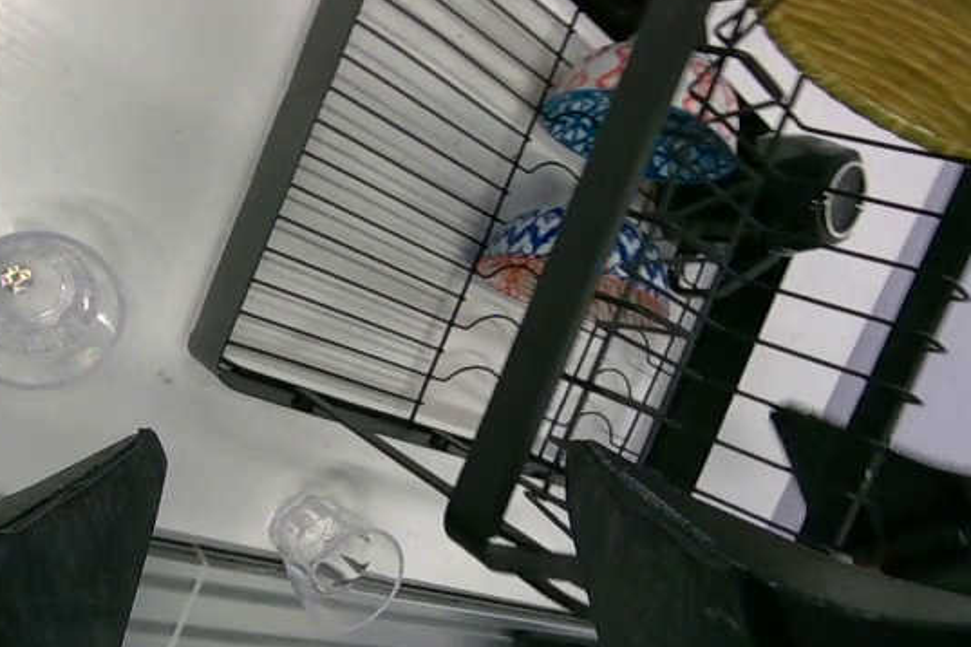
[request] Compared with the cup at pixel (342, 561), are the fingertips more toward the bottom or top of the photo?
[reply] top
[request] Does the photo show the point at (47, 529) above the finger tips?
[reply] no
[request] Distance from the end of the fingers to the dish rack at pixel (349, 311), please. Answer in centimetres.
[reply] 28.2 cm
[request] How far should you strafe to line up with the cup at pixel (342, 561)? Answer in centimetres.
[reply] left by 2.8 cm
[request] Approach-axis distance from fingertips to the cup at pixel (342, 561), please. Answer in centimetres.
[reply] 12.1 cm
